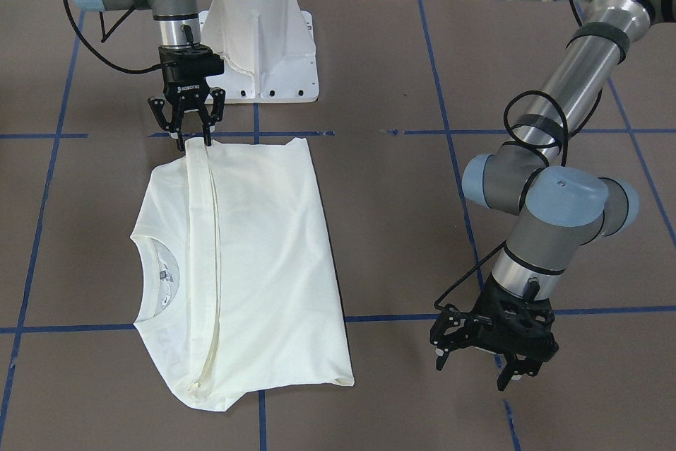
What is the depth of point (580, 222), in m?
0.54
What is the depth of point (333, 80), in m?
1.07
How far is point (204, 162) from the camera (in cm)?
93.2
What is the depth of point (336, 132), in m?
1.01
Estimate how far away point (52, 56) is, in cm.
106.4
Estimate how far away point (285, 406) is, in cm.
78.0
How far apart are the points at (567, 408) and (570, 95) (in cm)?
49.1
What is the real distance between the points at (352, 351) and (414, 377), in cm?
11.0
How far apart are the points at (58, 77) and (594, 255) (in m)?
1.14
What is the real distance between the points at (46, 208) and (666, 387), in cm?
112.8
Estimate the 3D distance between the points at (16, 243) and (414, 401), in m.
0.75
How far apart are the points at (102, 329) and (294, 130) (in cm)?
53.5
